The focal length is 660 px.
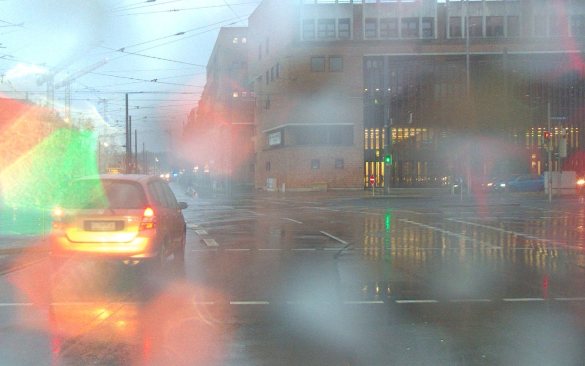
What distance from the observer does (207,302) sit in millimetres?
9477

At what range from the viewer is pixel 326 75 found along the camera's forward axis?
6653cm

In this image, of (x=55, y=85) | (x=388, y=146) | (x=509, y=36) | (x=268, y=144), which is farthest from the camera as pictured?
(x=268, y=144)

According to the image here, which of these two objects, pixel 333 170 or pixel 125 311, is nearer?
pixel 125 311

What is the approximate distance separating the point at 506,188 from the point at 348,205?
13.6 m

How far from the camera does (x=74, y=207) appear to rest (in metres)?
9.35

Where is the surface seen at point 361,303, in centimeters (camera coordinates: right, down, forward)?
(82, 137, 789)

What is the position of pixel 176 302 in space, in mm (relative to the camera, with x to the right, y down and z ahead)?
(-1419, 1391, 8121)

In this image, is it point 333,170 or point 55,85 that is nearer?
point 55,85

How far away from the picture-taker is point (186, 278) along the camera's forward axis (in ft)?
31.2

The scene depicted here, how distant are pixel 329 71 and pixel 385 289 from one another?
58.9 m

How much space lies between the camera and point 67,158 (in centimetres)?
927

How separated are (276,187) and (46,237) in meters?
61.9

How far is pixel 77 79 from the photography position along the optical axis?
11.1m

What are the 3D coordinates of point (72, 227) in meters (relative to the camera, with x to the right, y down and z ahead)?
(-3.11, 0.59, 9.36)

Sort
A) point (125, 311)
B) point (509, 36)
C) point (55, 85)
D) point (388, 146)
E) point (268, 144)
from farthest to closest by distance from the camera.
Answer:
point (268, 144)
point (509, 36)
point (388, 146)
point (55, 85)
point (125, 311)

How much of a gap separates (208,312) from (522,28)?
63.4 m

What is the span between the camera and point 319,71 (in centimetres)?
6652

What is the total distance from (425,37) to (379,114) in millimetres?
8709

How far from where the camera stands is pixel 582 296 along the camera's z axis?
27.8 ft

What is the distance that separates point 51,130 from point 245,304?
206 inches

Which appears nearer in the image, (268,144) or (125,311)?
(125,311)

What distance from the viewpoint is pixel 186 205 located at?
9519 millimetres
